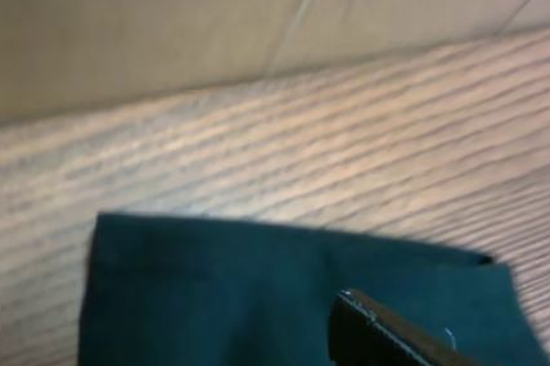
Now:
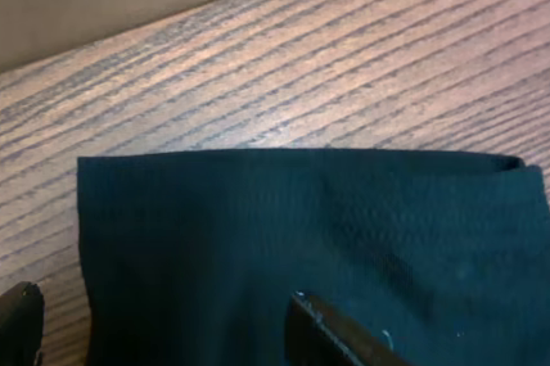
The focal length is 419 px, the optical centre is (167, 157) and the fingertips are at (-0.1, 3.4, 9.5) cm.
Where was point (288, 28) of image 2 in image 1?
[289, 118]
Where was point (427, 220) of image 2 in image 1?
[416, 301]
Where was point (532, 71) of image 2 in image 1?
[496, 180]
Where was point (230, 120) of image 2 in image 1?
[236, 193]
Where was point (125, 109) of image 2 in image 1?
[137, 172]
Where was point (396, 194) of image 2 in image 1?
[389, 276]
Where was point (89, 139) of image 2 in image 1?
[100, 195]
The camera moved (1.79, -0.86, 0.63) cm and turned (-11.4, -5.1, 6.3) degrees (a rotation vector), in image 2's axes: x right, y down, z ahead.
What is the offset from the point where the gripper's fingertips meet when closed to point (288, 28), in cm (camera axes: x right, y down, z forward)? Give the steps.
Match in image 1: (289, 118)
Lens distortion: small
Corrected for the turn = (289, 118) rotated by (11.4, 5.1, -6.3) degrees = (327, 12)
Parallax in x = 327 - 288 = 39 px
Pixels from centre = 327 - 167 = 160 px
Depth = (focal length * move right - pixels from centre * move ahead) / parallax = (419 * 1.79 - 160 * 0.63) / 39 = (750.01 - 100.8) / 39 = 649.21 / 39 = 16.6 cm
Right of the camera = (x - centre x) * depth / focal length = (288 - 167) * 16.6 / 419 = 4.8 cm
Down from the camera = (y - centre y) * depth / focal length = (28 - 157) * 16.6 / 419 = -5.1 cm
From the fingertips = (right, down, depth) - fingertips = (4.8, -5.1, 16.6) - (-0.1, 3.4, 9.5) = (4.9, -8.5, 7.1) cm
Between the fingers? no
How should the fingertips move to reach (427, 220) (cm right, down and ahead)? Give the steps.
Match in image 1: (416, 301)
Lens distortion: small
Corrected for the turn = (416, 301) rotated by (11.4, 5.1, -6.3) degrees = (468, 188)
Parallax in x = 468 - 427 = 41 px
Pixels from centre = 468 - 167 = 301 px
Depth = (focal length * move right - pixels from centre * move ahead) / parallax = (419 * 1.79 - 301 * 0.63) / 41 = (750.01 - 189.63) / 41 = 560.38 / 41 = 13.7 cm
Right of the camera = (x - centre x) * depth / focal length = (427 - 167) * 13.7 / 419 = 8.5 cm
Down from the camera = (y - centre y) * depth / focal length = (220 - 157) * 13.7 / 419 = 2.1 cm
From the fingertips = (right, down, depth) - fingertips = (8.5, 2.1, 13.7) - (-0.1, 3.4, 9.5) = (8.6, -1.3, 4.2) cm
Between the fingers? no
